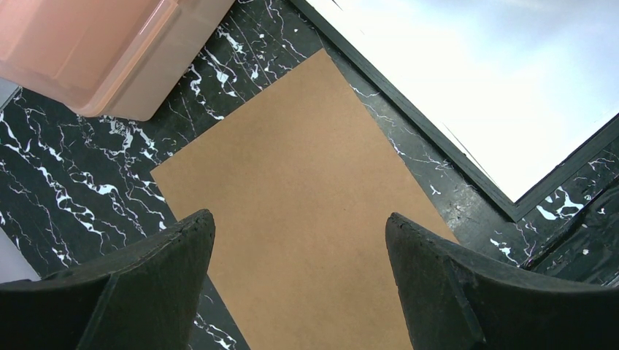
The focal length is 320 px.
Prompt: How far is it from the fingertips to the white sheet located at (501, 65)? Report lengths in centimetres. Just the number.
Response: 37.5

Prompt: Measure how far the brown board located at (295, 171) is from the gripper's fingertips. Report lengths in centimetres. Just the number.
Response: 27.4

